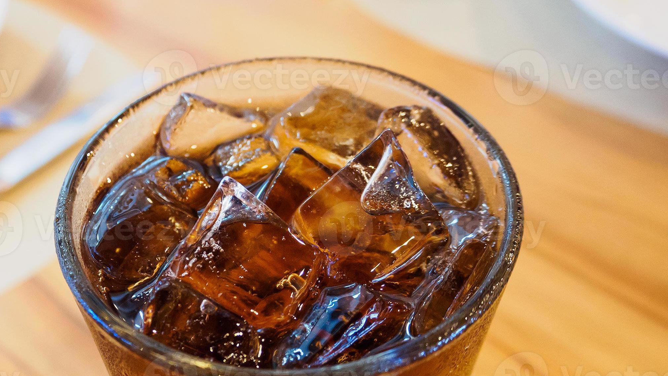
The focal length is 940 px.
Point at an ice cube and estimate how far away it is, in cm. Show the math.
Location: (372, 224)
Opposite edges: (327, 272), (409, 166)
Size in pixels = √((409 − 327)² + (272 − 166)²) = 134 px
True size ≈ 2.9 cm
Distance = focal length × true size / size in pixels = 940 × 2.9 / 134 = 20.3 cm
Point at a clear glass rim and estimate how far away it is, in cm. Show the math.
Location: (334, 370)
Opposite edges: (63, 262), (520, 242)
Size in pixels = √((520 − 63)² + (262 − 242)²) = 457 px
True size ≈ 8.8 cm
Distance = focal length × true size / size in pixels = 940 × 8.8 / 457 = 18.1 cm
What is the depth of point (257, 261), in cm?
19.5
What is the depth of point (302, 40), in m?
0.392
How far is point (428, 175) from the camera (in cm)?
21.9
